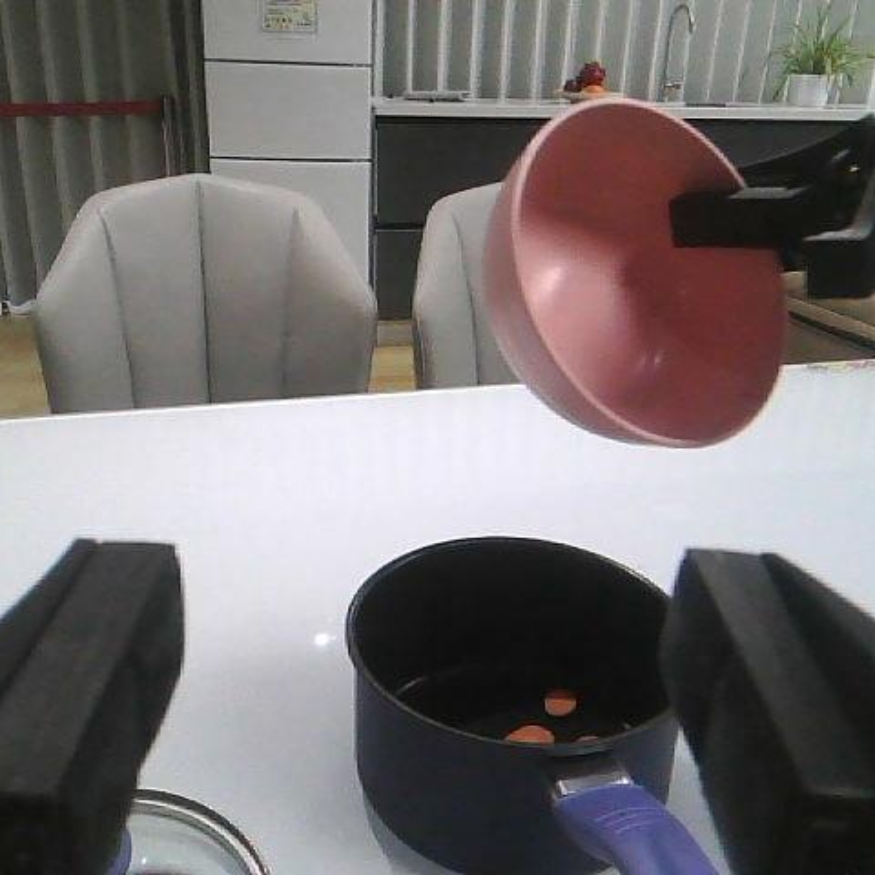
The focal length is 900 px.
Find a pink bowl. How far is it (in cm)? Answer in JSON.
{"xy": [648, 338], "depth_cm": 37.6}
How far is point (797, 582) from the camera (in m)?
0.097
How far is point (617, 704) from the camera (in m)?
0.493
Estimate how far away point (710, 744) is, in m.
0.096
